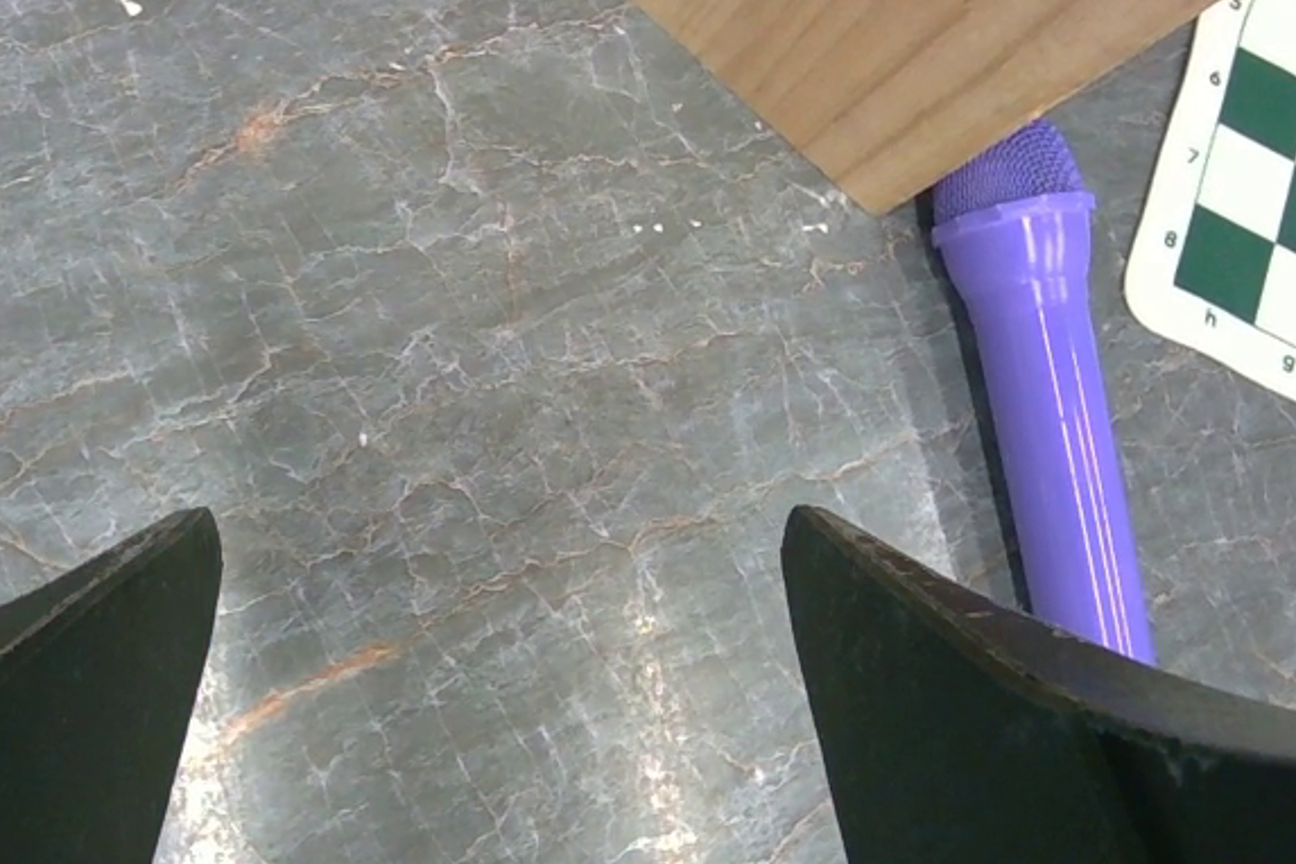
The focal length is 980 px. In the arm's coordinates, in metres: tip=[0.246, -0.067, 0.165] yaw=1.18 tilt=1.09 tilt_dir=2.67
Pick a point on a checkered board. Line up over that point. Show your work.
Checkered board: at (1292, 254)
Where the gripper would land: (421, 572)
Offset right in the image: about 0.336 m
Offset up in the image: about 0.123 m
Image right, in the arm's axes = (cos(yaw), sin(yaw)) = (cos(1.18), sin(1.18)) = (0.381, 0.925)
Image up, in the arm's axes = (-sin(yaw), cos(yaw)) = (-0.925, 0.381)
Move = offset right * image right + offset up * image up = 0.336 * (0.381, 0.925) + 0.123 * (-0.925, 0.381) = (0.014, 0.358) m
Goal = tip + move = (0.246, -0.067) + (0.014, 0.358) = (0.260, 0.291) m
Length of the move = sqrt(0.014^2 + 0.358^2) = 0.358 m
Lined up before the move (within 0.02 m)? 0.358 >= 0.02, so no
